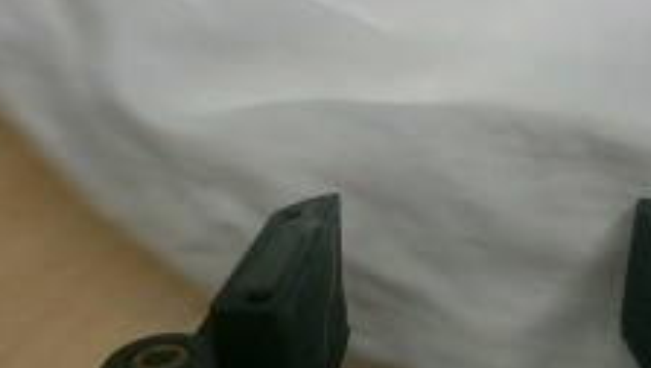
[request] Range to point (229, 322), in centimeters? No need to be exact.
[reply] 7 cm
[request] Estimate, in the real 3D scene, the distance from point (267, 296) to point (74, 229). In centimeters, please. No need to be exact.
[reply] 10 cm
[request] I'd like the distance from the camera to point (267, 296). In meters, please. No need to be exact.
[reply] 0.08 m
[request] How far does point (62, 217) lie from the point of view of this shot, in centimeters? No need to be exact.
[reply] 17 cm
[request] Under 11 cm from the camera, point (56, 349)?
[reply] no
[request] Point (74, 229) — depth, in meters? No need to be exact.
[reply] 0.17 m
